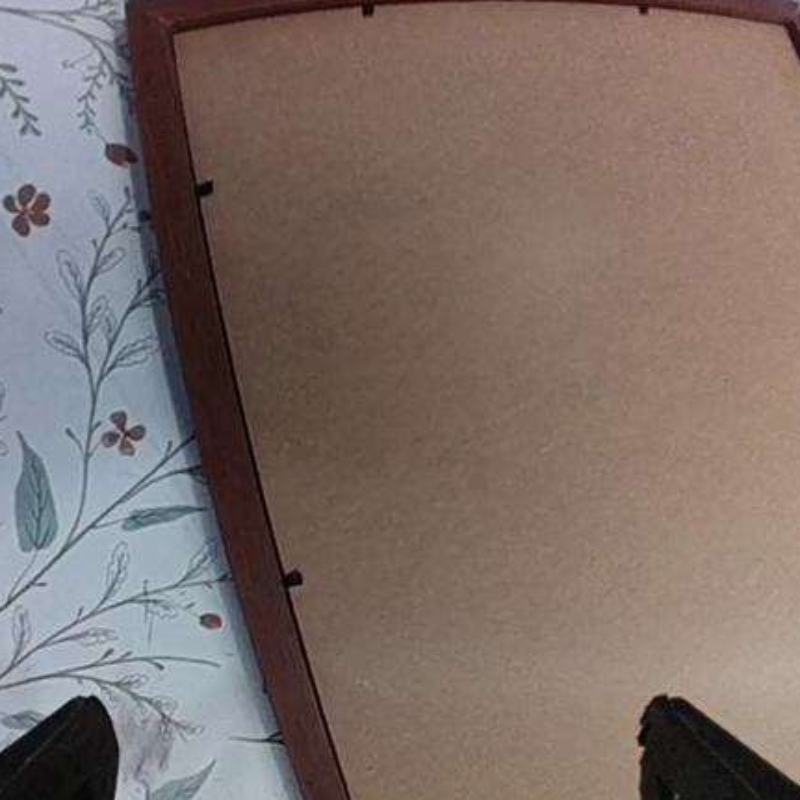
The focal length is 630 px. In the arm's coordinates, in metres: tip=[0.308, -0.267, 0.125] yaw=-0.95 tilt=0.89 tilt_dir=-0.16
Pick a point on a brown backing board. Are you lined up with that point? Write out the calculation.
Brown backing board: at (218, 54)
Going straight down, the gripper lands at: (131, 625)
Offset right in the picture ~ 0.008 m
Offset up in the picture ~ 0.196 m
Picture right, in the arm's axes = (cos(yaw), sin(yaw)) = (cos(-0.95), sin(-0.95)) = (0.582, -0.813)
Picture up, in the arm's axes = (-sin(yaw), cos(yaw)) = (0.813, 0.582)
Move = offset right * picture right + offset up * picture up = 0.008 * (0.582, -0.813) + 0.196 * (0.813, 0.582) = (0.164, 0.108) m
New position = tip + move = (0.308, -0.267) + (0.164, 0.108) = (0.472, -0.159) m
Distance to move = sqrt(0.164**2 + 0.108**2) = 0.196 m
Lined up (within 0.02 m)? 0.196 >= 0.02, so no
